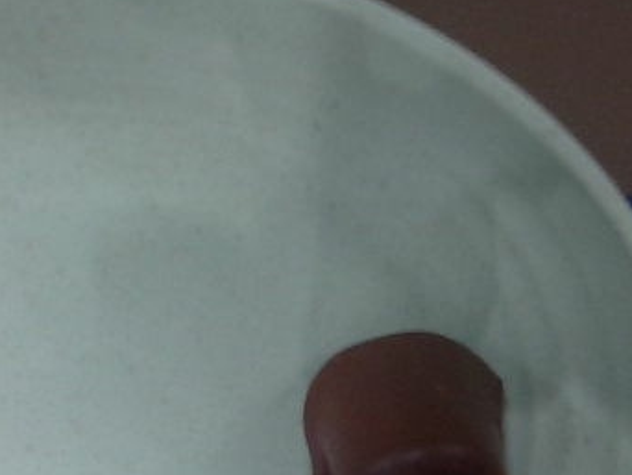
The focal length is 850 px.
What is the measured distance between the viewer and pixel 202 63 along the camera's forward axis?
12.5 centimetres

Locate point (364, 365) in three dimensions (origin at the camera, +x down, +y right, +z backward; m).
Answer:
(0.021, 0.008, -0.142)

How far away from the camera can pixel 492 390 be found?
0.141m

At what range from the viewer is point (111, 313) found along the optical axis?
0.148m

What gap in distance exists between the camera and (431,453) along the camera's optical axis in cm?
12.1

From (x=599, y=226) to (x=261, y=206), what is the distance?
53 mm

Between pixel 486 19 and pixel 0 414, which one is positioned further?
pixel 0 414

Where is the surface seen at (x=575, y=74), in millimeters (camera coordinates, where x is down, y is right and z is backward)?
(-26, 42, -136)

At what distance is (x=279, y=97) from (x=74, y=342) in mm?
58

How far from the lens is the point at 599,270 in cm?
13.1

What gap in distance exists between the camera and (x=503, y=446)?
12.8 cm

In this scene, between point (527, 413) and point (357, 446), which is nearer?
point (357, 446)

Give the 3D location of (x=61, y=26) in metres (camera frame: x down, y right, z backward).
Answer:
(-0.029, -0.035, -0.118)

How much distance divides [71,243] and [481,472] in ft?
0.243

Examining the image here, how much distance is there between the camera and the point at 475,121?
0.390ft

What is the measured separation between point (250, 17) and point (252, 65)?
0.041ft

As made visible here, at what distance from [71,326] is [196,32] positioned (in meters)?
0.059

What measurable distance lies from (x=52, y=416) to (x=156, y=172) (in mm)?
52

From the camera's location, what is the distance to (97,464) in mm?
162

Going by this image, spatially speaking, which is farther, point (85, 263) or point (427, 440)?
point (85, 263)

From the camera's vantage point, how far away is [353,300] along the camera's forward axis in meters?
0.149
